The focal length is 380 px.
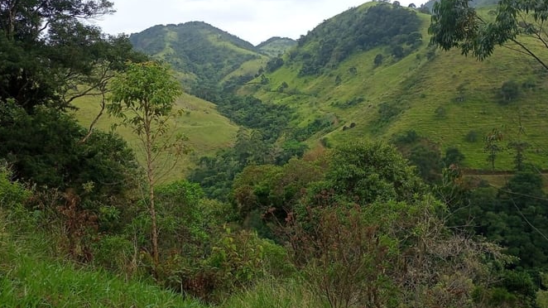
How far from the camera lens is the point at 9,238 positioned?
358 centimetres

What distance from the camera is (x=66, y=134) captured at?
39.3 ft

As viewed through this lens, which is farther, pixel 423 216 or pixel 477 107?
pixel 477 107

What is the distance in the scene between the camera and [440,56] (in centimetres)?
6783

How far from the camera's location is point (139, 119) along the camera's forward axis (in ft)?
18.6

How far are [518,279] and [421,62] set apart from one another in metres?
64.4

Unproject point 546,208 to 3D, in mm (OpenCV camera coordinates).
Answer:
(18278, 3615, 26907)

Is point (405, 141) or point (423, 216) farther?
point (405, 141)

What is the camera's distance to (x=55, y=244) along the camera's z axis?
168 inches

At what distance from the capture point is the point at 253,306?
3194 mm

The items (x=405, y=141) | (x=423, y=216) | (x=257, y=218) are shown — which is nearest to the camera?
(x=423, y=216)

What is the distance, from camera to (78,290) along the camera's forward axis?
2.80m

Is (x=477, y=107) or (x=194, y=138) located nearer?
(x=477, y=107)

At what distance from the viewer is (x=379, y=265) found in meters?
3.93

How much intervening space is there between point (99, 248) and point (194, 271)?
1.49 metres

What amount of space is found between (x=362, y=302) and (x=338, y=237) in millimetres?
1295

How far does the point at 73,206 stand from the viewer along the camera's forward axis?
498cm

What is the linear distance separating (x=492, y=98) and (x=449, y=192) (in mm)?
52432

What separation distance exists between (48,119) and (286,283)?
10.6 m

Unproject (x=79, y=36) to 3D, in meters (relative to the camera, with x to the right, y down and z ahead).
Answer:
(-6.77, -4.11, 12.94)

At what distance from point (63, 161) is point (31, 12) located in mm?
5427

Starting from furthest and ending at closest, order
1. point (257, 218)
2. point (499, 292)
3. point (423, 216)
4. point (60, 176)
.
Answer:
point (257, 218)
point (499, 292)
point (60, 176)
point (423, 216)

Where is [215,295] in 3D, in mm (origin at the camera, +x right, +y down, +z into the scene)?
(-689, 1651, 4529)
